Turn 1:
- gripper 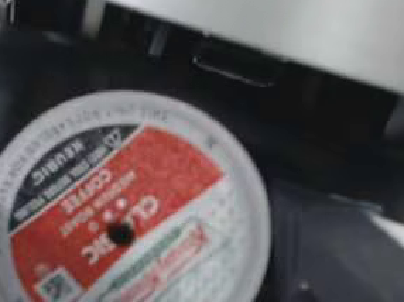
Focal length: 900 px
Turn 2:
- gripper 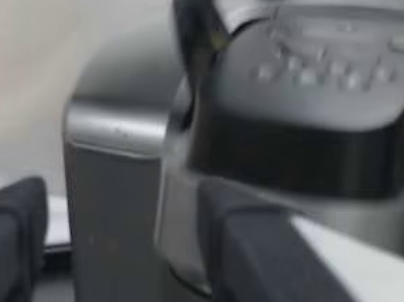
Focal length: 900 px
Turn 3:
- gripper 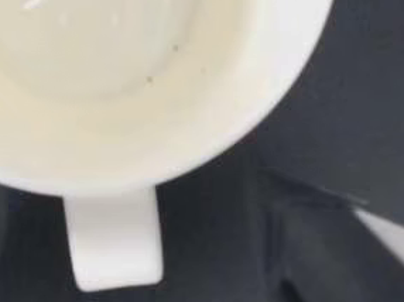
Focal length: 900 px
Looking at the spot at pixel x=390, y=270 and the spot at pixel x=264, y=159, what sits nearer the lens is the spot at pixel x=390, y=270.
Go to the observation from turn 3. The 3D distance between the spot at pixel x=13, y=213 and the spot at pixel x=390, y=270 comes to 15 cm.
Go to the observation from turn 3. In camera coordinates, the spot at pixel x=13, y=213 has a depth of 22 cm.
